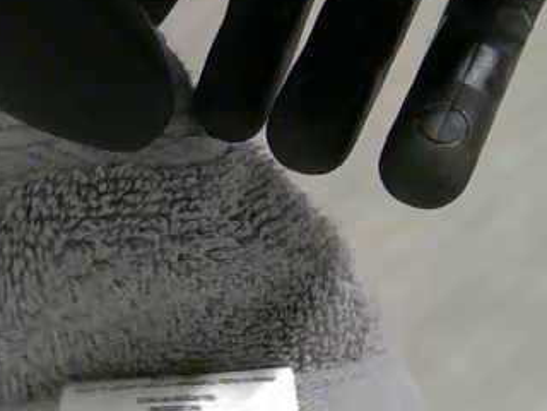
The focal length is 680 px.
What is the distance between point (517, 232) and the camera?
0.566 m

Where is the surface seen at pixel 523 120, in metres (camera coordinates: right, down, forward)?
(0.201, -0.068, 0.559)

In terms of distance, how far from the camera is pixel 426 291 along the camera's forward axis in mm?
576

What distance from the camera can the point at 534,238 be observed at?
56.3cm

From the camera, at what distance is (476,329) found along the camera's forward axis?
0.574 metres

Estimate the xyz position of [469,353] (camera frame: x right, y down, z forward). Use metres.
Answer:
(0.161, 0.122, 0.576)

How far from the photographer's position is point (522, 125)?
22.04 inches

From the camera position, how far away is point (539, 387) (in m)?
0.572

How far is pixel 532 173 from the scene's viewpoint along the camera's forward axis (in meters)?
0.562

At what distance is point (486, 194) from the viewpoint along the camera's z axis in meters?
0.564

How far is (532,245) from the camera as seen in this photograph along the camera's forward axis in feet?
1.849

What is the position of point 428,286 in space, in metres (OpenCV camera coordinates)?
(0.128, 0.067, 0.576)
